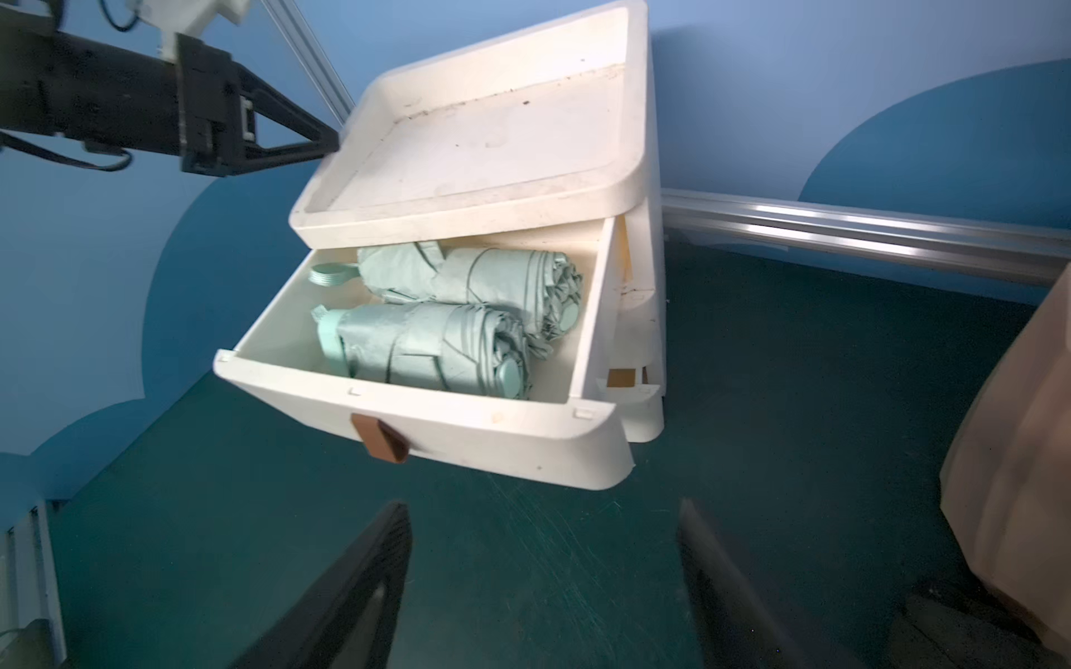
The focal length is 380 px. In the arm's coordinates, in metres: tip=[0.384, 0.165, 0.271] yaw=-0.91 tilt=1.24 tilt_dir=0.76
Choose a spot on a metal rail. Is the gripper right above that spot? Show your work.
Metal rail: pixel (869, 232)
Where the gripper would land: (638, 648)
Error right in the image ≈ 0.269 m
Error up in the image ≈ 0.275 m
Image right, in the arm's axes = (cos(yaw), sin(yaw)) = (cos(-0.91), sin(-0.91)) = (0.614, -0.790)
Image up, in the arm's axes = (-sin(yaw), cos(yaw)) = (0.790, 0.614)
Move = error right × image right + error up × image up = 0.269 × (0.614, -0.790) + 0.275 × (0.790, 0.614) = (0.382, -0.044) m
New position = tip + move = (0.384, 0.165) + (0.382, -0.044) = (0.766, 0.121) m
Length of the move = √(0.382² + (-0.044)²) = 0.385 m
Lined up (within 0.02 m)? 0.385 ≥ 0.02, so no
